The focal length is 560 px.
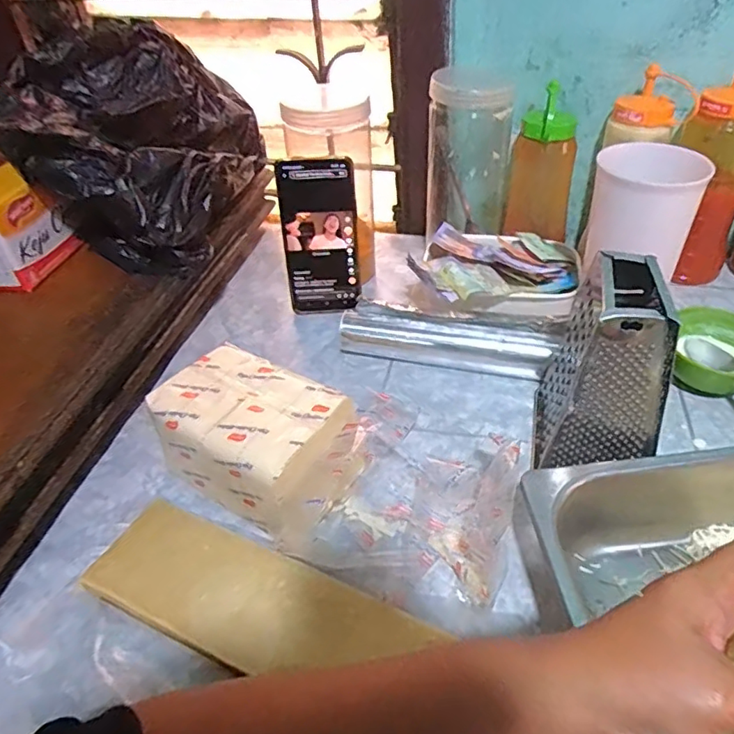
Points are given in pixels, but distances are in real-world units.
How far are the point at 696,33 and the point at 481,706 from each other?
2.041 feet

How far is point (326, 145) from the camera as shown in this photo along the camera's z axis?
710mm

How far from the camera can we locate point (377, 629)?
35.2cm

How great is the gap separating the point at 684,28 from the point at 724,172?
152mm

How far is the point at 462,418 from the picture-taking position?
0.499m

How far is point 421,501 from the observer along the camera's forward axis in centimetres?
42.1

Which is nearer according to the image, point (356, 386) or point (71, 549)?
point (71, 549)

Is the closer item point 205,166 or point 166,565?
point 166,565

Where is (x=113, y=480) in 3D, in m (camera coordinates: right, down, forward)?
(-0.203, 0.089, 0.473)

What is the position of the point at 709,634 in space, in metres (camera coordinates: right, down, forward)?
(0.146, 0.113, 0.237)

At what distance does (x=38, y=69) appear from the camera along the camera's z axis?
0.523 meters

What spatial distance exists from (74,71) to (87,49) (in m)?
0.028

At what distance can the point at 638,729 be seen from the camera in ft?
0.747

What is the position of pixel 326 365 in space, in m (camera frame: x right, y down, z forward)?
(-0.039, -0.003, 0.562)

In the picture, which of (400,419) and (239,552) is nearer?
(239,552)

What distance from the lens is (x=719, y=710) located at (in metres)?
0.215

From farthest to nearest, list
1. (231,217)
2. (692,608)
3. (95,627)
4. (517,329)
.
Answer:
1. (231,217)
2. (517,329)
3. (95,627)
4. (692,608)

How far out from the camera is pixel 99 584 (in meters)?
0.396

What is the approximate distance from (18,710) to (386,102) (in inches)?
27.22

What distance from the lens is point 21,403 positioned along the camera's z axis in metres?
0.430

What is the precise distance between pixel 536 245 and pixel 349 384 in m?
0.254

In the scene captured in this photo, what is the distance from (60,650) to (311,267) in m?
0.378

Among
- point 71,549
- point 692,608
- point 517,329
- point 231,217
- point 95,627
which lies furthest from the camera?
point 231,217
